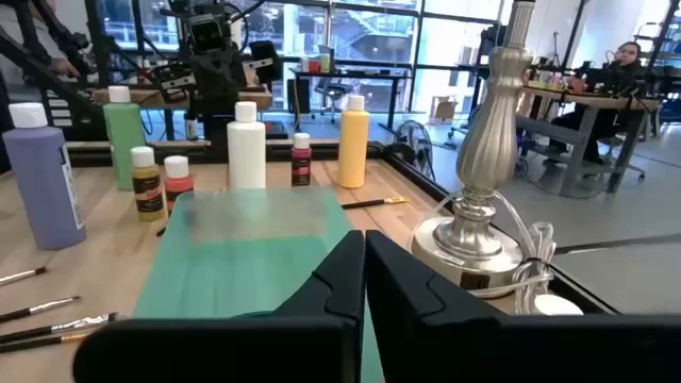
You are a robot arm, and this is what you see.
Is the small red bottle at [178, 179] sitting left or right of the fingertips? left
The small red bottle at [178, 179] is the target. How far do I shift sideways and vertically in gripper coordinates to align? 20.7 cm left, 8.1 cm down
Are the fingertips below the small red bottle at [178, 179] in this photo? yes
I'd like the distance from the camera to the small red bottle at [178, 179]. 42.0 cm
